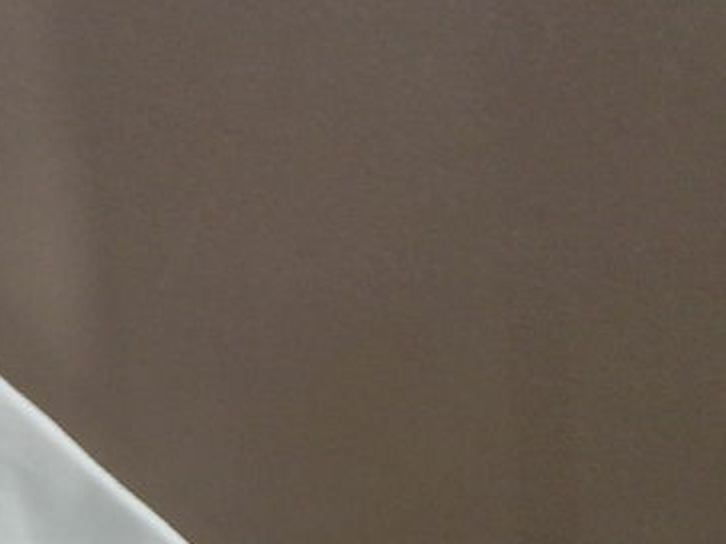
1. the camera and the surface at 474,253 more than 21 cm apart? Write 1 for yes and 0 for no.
0
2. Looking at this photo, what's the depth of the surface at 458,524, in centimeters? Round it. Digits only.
16
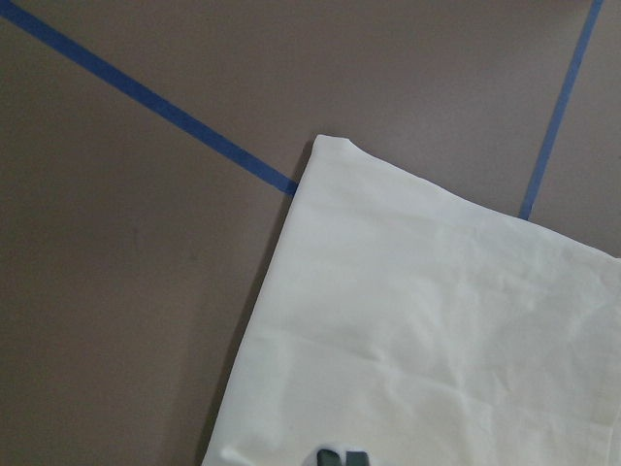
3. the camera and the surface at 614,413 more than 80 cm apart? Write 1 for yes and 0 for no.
0
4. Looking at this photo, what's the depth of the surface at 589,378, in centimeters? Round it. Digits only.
33
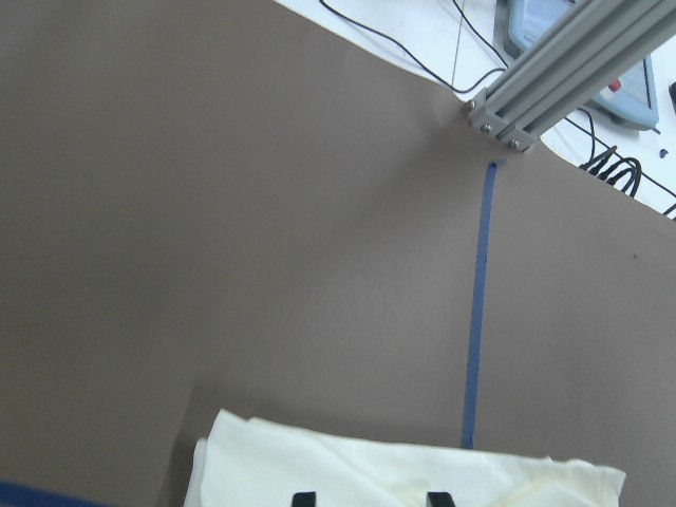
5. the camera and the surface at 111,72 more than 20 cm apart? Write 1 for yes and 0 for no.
1
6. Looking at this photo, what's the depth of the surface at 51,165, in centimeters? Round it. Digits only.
29
